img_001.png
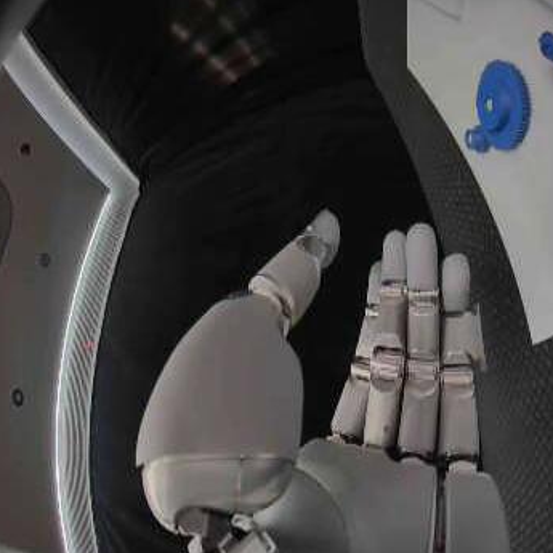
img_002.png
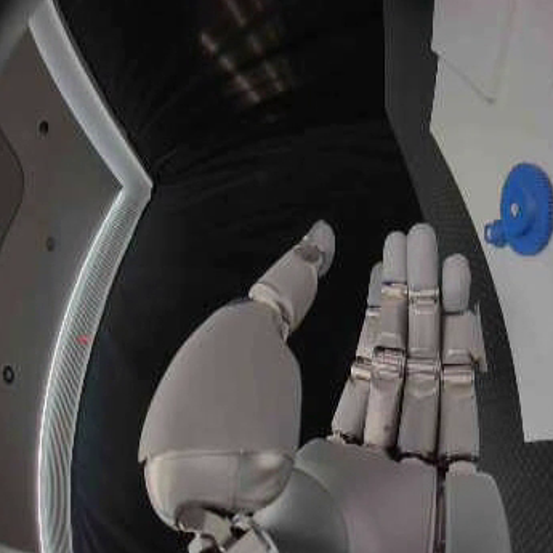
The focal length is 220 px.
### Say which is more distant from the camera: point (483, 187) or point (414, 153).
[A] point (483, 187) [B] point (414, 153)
B

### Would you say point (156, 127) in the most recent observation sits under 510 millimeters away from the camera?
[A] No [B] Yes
A

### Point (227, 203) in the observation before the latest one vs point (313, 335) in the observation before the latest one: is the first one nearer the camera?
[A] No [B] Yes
A

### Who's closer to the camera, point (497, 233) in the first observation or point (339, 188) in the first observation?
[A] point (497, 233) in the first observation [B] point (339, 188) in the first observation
A

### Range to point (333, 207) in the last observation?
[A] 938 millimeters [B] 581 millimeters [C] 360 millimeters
A

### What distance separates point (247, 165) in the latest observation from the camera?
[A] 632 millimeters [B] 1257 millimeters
B

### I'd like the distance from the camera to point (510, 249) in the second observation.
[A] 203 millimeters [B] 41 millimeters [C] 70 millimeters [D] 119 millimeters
D

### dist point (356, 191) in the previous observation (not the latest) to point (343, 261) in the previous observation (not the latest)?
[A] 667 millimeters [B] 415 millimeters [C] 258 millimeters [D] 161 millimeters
C

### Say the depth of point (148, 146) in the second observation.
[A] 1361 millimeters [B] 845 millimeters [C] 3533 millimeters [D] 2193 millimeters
A

